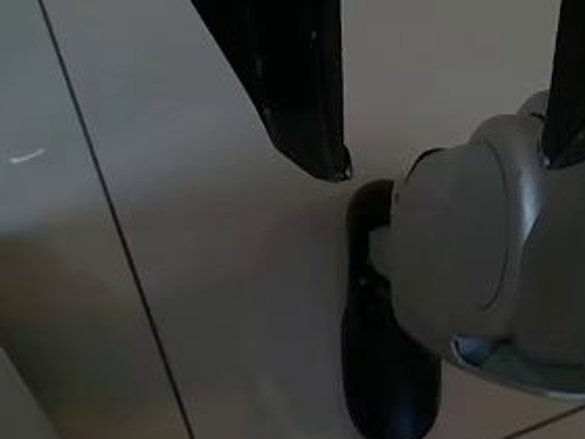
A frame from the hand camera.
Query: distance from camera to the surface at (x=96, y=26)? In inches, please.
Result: 25.9 inches.
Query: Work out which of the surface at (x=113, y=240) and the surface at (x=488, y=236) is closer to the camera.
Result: The surface at (x=488, y=236).
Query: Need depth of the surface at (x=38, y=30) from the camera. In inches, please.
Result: 25.9 inches.
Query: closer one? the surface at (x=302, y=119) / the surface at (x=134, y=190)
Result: The surface at (x=302, y=119).
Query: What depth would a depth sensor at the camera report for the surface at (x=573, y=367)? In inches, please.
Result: 9.9 inches.
